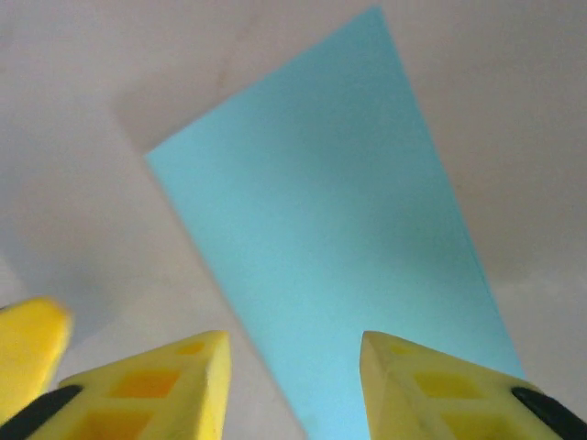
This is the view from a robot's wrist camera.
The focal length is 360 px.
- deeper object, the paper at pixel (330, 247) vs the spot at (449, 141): The paper at pixel (330, 247)
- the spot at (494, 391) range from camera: 63 millimeters
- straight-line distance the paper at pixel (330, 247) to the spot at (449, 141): 50 millimeters
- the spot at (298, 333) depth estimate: 145 millimeters
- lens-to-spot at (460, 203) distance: 96 millimeters
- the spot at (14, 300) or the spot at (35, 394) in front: The spot at (35, 394)
